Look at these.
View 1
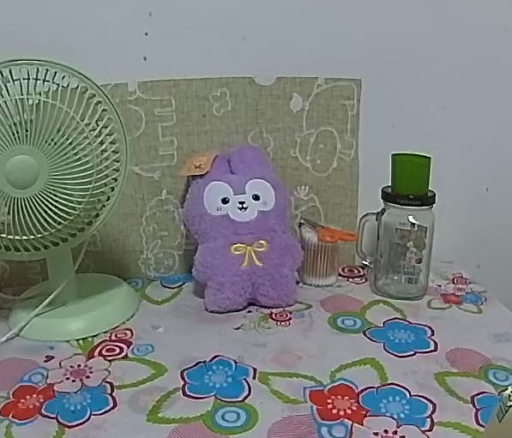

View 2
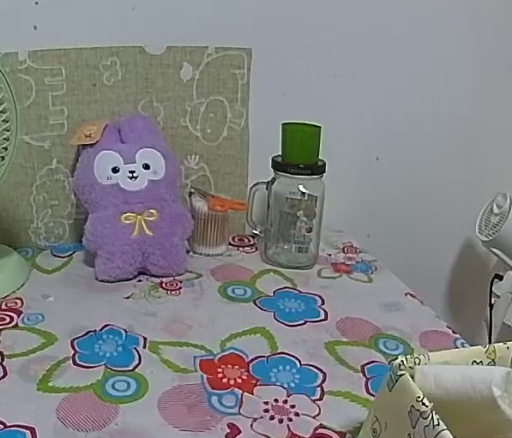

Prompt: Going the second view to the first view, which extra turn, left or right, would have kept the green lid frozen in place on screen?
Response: right

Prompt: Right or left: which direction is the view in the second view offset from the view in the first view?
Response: right

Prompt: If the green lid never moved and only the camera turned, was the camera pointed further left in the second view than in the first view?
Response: no

